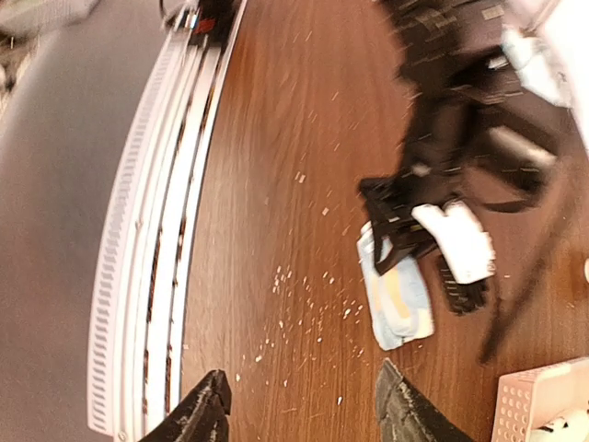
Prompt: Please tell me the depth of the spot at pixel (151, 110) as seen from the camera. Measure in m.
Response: About 0.412 m

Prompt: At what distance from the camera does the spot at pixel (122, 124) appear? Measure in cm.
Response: About 40.4 cm

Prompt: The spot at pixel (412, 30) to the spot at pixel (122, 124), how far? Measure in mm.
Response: About 415 mm

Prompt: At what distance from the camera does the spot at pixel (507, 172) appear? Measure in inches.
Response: About 6.9 in

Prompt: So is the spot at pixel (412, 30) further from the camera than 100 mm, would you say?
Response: Yes

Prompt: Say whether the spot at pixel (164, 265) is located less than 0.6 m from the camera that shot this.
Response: Yes

